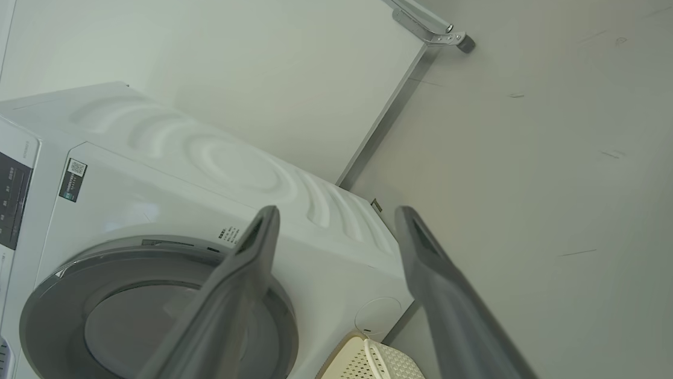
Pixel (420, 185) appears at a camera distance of 88.7cm.
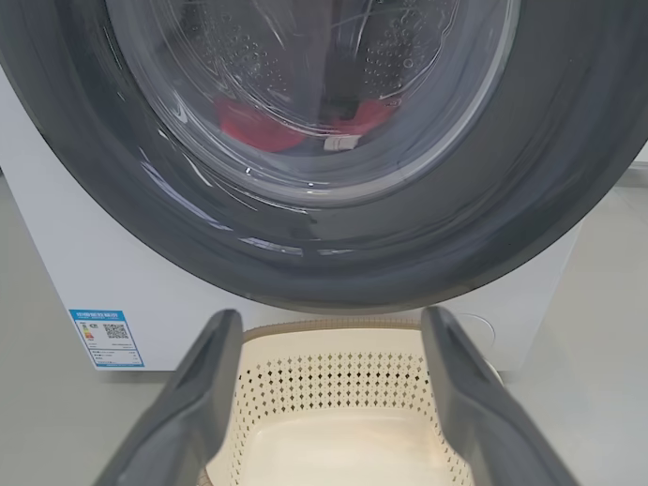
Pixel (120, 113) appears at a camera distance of 40.2cm.
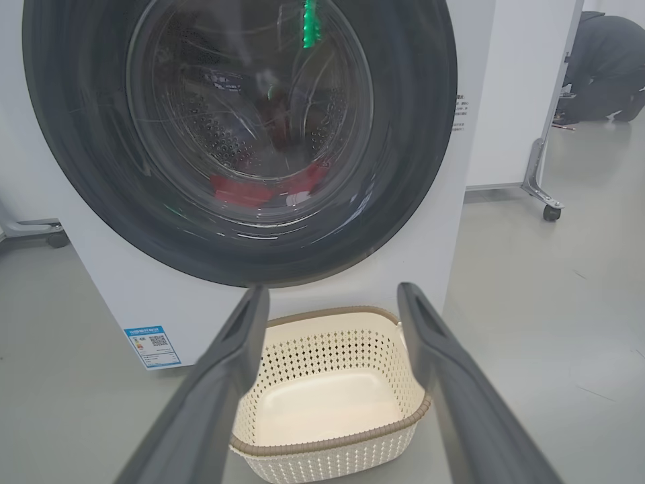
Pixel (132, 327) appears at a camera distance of 56.5cm.
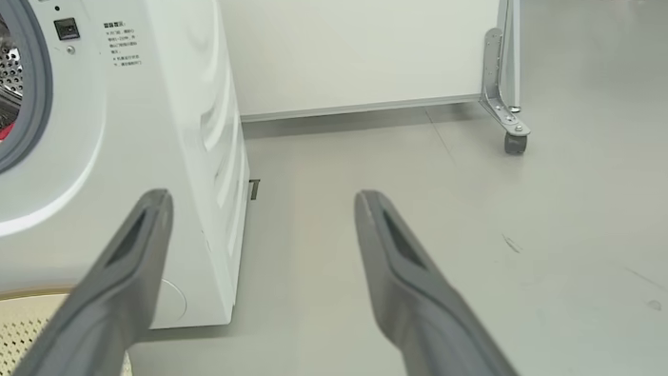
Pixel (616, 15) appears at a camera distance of 198.6cm.
